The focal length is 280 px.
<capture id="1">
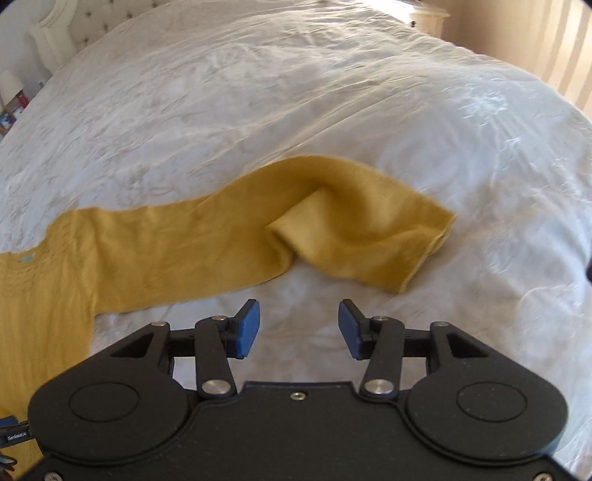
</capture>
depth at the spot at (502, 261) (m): 0.15
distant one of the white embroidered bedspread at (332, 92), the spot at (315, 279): white embroidered bedspread at (332, 92)
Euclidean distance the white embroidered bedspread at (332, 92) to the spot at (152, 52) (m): 0.81
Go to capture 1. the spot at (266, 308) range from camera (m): 0.22
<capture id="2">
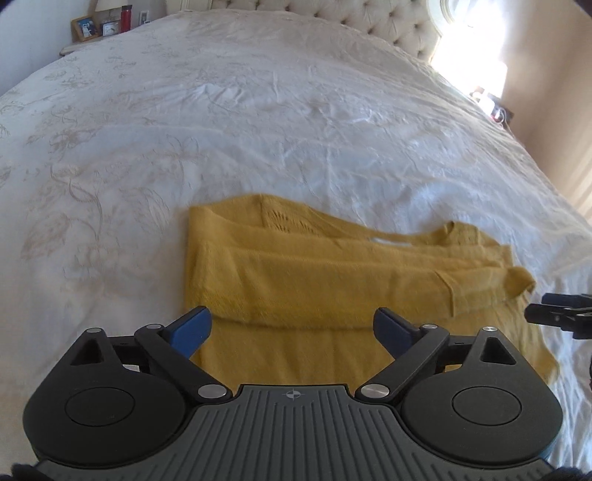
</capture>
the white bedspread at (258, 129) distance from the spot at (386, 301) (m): 0.28
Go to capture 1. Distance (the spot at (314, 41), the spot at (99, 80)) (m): 0.80
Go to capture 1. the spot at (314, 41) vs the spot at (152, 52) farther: spot at (152, 52)
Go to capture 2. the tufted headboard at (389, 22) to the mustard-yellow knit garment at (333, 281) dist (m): 1.55
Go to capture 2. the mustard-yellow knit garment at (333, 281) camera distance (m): 0.23
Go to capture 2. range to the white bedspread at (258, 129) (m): 0.36
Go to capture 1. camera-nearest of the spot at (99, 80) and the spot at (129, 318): spot at (129, 318)
